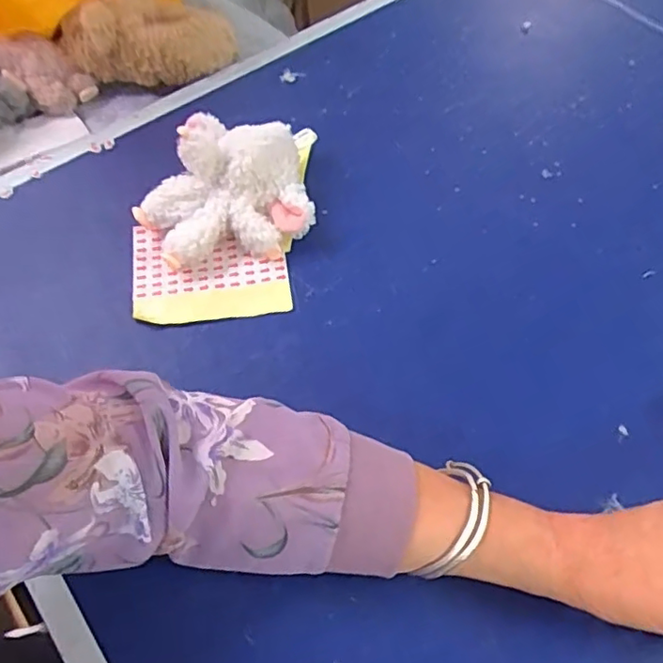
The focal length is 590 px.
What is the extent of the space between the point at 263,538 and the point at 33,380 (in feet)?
0.480

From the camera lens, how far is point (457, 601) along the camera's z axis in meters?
0.337

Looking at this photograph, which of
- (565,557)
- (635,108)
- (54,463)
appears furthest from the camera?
(635,108)

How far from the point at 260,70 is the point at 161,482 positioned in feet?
1.445

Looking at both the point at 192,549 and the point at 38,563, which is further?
the point at 192,549

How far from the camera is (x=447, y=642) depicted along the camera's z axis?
0.331 metres

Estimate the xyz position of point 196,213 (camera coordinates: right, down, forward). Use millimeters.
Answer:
(-106, -92, 464)

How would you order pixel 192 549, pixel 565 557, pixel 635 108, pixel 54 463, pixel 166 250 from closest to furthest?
pixel 54 463 < pixel 565 557 < pixel 192 549 < pixel 166 250 < pixel 635 108

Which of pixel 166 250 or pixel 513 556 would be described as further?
pixel 166 250

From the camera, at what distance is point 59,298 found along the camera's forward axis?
455 millimetres

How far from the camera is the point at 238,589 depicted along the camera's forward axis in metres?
0.345

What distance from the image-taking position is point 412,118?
562 mm

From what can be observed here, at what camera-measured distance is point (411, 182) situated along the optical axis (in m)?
0.524

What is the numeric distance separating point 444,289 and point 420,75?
25.2 centimetres

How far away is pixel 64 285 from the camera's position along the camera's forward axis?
0.461 metres

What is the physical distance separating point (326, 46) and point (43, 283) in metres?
0.370

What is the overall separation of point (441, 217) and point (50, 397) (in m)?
0.342

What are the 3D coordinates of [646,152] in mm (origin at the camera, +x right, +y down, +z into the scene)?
(285, -162, 536)

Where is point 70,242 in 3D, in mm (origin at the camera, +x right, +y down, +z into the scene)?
(-214, -73, 485)

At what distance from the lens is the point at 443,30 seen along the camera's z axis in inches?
24.34

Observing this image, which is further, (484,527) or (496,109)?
(496,109)

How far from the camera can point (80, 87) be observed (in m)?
0.579

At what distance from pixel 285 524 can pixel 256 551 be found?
29mm
